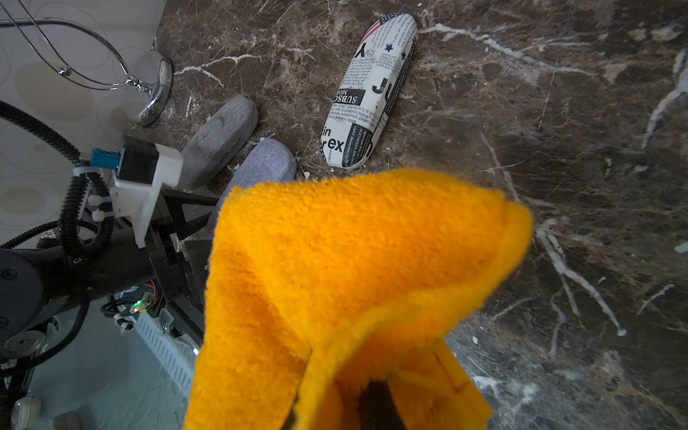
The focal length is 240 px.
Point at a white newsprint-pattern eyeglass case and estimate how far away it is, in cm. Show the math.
Position in the image: (371, 94)
Endpoints: (343, 79), (395, 100)
Apparent size = √((395 − 343)² + (100 − 79)²) = 56 px
Actual size ≈ 6.1 cm
Depth = focal length × actual size ÷ apparent size = 240 × 6.1 ÷ 56 = 26.1 cm
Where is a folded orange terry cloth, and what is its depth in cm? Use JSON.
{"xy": [353, 260], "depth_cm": 6.9}
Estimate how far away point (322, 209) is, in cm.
7.4
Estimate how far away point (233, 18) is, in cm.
42.1
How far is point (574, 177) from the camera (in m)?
0.192
